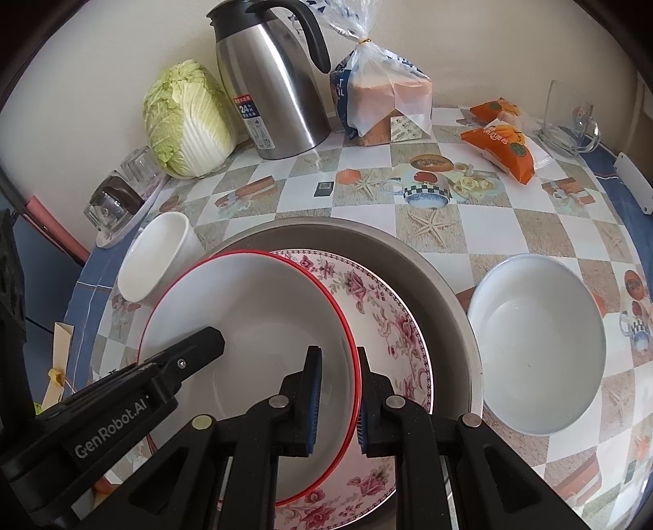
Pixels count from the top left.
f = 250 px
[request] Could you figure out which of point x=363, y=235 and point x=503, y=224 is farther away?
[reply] point x=503, y=224
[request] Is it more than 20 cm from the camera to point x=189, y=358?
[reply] no
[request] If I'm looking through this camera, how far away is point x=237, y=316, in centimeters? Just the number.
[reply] 14.7
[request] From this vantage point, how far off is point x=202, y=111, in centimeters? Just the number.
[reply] 26.4
